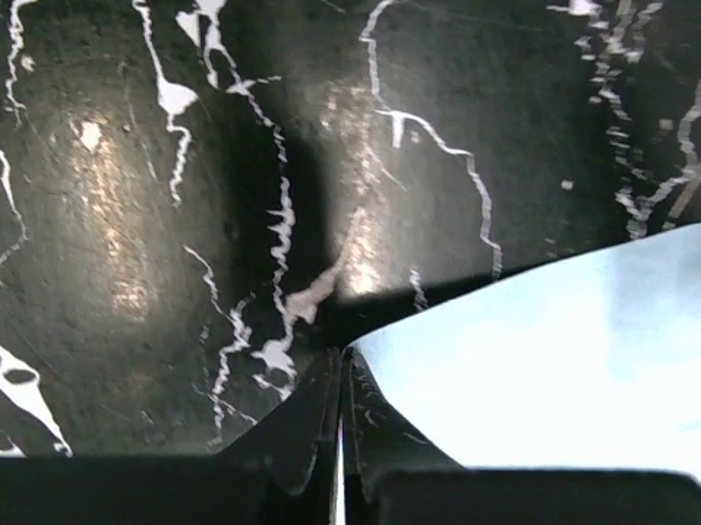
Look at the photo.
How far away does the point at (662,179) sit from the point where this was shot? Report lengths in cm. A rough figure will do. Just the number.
16
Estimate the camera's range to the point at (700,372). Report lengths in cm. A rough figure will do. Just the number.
18
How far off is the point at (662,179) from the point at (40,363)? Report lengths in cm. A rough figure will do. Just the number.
17
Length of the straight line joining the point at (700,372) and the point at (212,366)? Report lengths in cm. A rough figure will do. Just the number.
15
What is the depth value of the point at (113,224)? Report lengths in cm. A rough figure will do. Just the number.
14
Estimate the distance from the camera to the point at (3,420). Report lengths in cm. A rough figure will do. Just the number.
15
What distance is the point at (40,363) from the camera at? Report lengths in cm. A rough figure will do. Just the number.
14
